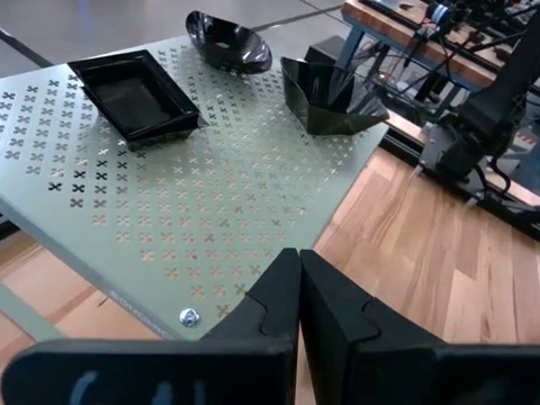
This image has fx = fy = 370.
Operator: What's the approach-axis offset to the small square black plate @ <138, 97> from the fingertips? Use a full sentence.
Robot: Along the gripper's pointing direction, the small square black plate @ <138, 97> lies ahead of the fingertips by 6.2 inches.
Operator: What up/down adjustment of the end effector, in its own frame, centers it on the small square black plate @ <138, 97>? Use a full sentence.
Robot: In the gripper's own frame, the vertical correction needed to align with the small square black plate @ <138, 97> is 1.6 inches up.
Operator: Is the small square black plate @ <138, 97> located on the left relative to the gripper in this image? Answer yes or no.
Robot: yes
